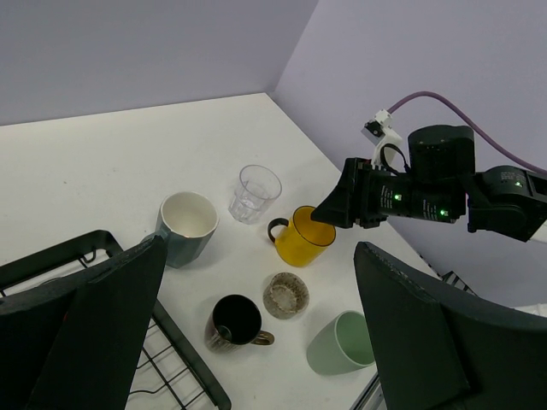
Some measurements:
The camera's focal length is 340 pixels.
Swiping the pale green tumbler away from the gripper: left or right, from the camera's view? Answer: right
If the pale green tumbler switched sides relative to the gripper, would it end up on the camera's right? Answer: no
If this image were mirrored top-to-bottom, would the grey mug at pixel (186, 224) then be to the right or left of the yellow mug at pixel (301, 248)? Answer: left
If y increases upward from the bottom of the image, is the y of the yellow mug at pixel (301, 248) minus the y of the pale green tumbler positive or negative? Answer: positive
